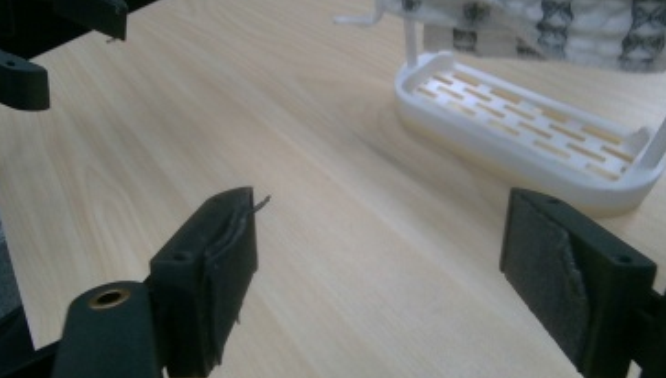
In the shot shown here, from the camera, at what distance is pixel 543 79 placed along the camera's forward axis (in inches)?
11.31

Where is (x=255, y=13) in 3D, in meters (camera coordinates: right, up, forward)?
(-0.083, 0.190, 0.430)

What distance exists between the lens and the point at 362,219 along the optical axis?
23.6cm

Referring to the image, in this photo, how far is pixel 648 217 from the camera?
20.6cm

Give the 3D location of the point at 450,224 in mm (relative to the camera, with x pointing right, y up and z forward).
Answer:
(66, -20, 224)

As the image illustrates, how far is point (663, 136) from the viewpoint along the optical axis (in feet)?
0.598

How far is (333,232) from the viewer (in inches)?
9.22

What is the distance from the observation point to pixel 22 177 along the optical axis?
31.7 centimetres

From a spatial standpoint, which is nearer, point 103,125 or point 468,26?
point 468,26

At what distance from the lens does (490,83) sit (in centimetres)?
27.4

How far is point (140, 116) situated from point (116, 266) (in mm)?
150

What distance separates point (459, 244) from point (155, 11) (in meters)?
0.450

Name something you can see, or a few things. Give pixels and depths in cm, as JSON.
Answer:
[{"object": "cloth", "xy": [577, 11], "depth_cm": 16.1}]

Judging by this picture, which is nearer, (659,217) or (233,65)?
(659,217)

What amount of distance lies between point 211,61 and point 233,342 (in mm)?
274

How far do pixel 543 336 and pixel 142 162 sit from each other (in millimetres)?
284

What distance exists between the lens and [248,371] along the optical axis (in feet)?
0.629

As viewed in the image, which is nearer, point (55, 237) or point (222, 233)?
point (222, 233)
